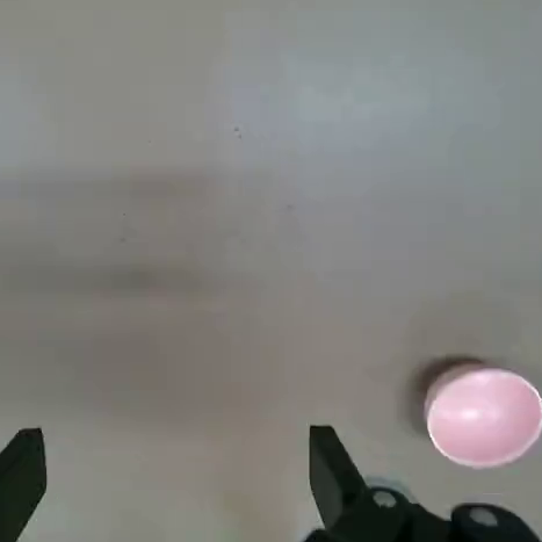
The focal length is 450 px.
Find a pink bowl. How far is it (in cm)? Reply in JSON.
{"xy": [485, 417], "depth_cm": 50.0}
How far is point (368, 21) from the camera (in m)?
0.43
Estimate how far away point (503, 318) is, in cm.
49.5
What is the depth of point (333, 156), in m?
0.47
